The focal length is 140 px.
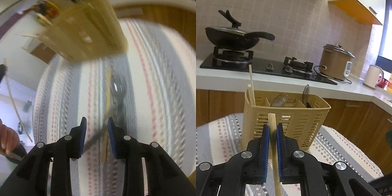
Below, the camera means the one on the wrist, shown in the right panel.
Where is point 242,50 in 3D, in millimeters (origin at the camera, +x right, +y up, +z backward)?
(-261, 249, -629)

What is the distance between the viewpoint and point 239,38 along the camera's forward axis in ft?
1.716

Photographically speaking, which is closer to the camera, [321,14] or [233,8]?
[233,8]

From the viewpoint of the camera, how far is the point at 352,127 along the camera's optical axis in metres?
0.983

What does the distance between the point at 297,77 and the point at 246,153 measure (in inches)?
22.64

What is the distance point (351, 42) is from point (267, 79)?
130.8 centimetres

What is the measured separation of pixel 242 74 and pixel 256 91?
9.11 inches

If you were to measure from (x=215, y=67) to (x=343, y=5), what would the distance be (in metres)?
1.227

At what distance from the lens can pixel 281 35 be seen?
99.9 cm

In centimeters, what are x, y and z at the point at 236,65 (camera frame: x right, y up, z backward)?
(-25.6, 14.7, -55.4)

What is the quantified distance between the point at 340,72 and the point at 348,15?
77.8 centimetres

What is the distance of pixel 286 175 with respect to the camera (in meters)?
0.066

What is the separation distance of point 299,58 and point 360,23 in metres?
0.938

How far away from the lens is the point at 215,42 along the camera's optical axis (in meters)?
0.539

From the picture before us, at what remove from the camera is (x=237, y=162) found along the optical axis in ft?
0.213

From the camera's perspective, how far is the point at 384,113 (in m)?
0.836

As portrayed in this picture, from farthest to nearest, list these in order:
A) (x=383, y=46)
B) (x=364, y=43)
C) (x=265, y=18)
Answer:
(x=383, y=46) > (x=364, y=43) > (x=265, y=18)

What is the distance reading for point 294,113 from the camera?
258mm

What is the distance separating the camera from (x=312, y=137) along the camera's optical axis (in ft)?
1.102

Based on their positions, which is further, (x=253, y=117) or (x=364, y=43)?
(x=364, y=43)

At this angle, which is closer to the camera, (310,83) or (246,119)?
(246,119)

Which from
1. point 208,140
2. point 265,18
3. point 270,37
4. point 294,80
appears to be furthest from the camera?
point 265,18

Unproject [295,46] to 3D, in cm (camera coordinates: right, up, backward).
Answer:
(2.2, 43.7, -110.2)
